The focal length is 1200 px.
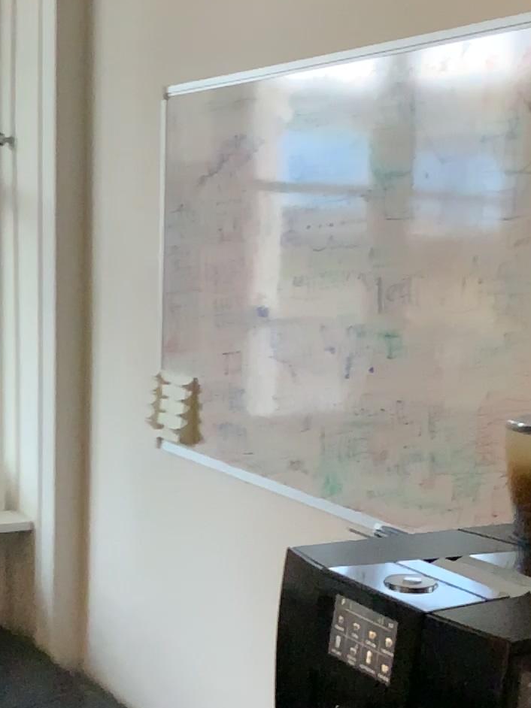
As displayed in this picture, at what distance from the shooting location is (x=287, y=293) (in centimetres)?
199

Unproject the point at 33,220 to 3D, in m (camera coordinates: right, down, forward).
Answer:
(-0.57, -0.33, 3.07)

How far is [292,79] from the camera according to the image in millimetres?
1969

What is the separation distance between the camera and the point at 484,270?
60.5 inches

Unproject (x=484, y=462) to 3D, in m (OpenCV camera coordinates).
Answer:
(0.28, 0.14, 1.54)

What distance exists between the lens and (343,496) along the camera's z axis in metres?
1.83

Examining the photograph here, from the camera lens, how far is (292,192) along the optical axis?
1974 millimetres

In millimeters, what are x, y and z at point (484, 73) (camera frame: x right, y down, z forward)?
(277, -352, 1535)

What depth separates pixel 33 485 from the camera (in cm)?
315

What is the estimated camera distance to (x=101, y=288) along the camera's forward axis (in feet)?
8.95

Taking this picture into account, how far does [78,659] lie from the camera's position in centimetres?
285

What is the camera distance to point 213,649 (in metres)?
2.24
